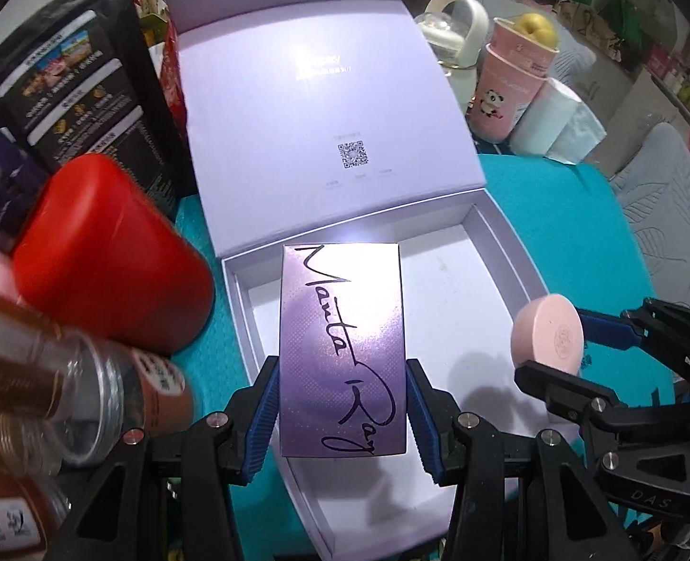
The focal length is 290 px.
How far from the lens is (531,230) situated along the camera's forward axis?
0.929 feet

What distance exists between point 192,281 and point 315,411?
146 millimetres

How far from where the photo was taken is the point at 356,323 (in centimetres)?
11.5

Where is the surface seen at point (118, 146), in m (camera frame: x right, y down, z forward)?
(-0.174, -0.105, 0.158)

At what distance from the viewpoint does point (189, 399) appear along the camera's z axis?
0.186m

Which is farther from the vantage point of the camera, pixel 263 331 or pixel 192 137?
pixel 263 331

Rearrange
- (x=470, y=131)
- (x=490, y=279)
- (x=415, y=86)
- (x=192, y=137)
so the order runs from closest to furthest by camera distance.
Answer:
(x=192, y=137)
(x=415, y=86)
(x=490, y=279)
(x=470, y=131)

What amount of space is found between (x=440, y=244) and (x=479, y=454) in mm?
230

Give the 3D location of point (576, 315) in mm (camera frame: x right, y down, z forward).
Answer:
(135, 19, 130)

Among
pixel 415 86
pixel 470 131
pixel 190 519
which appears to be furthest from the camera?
pixel 470 131

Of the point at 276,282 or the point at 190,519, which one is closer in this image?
the point at 190,519

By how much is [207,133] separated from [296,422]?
196 mm

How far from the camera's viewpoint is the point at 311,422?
0.104 meters

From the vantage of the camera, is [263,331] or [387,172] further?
[263,331]

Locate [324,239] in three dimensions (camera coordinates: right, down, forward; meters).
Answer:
(-0.015, -0.031, 0.220)

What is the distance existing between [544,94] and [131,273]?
0.453m

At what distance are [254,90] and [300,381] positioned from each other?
0.663ft

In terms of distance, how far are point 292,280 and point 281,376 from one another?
3.9cm

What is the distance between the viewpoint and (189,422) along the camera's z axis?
18.2 centimetres

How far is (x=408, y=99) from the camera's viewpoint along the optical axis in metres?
0.203

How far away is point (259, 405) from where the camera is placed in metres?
0.085

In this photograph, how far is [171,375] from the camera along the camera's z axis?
6.82 inches

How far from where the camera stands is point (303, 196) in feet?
0.648
